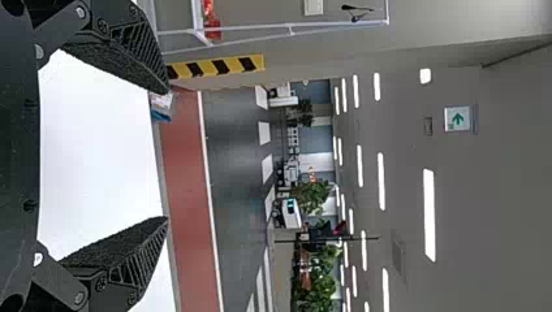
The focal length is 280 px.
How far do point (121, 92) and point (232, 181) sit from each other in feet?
12.294

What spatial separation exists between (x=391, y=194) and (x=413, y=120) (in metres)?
1.909

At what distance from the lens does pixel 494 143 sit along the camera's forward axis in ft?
8.081

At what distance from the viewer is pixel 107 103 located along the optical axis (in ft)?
1.126

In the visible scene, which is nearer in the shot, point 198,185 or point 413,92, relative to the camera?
point 198,185

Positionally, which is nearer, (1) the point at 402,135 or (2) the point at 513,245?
(2) the point at 513,245

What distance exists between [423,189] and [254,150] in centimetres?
326.0

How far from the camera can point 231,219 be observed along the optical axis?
387.9 cm

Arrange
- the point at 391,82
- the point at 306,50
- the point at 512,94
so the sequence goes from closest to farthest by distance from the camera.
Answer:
the point at 306,50 → the point at 512,94 → the point at 391,82

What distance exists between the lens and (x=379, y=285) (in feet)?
22.233

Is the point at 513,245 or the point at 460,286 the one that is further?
the point at 460,286

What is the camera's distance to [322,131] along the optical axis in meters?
11.200

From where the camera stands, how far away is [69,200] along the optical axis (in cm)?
28.1

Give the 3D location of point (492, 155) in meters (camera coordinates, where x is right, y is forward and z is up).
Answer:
(1.929, 2.487, -0.005)

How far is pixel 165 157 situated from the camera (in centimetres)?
222.5

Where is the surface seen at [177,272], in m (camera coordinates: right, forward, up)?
(-0.803, 2.288, -0.961)

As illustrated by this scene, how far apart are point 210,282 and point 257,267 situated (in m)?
2.405

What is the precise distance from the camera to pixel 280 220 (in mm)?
7594

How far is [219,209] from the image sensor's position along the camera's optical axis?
3.419 metres

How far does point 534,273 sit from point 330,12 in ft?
8.035

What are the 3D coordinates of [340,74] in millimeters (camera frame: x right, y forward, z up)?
(574, 2515, 716)

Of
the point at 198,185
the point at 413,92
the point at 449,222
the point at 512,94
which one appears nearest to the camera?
the point at 512,94

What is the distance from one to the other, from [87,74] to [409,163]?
15.952ft
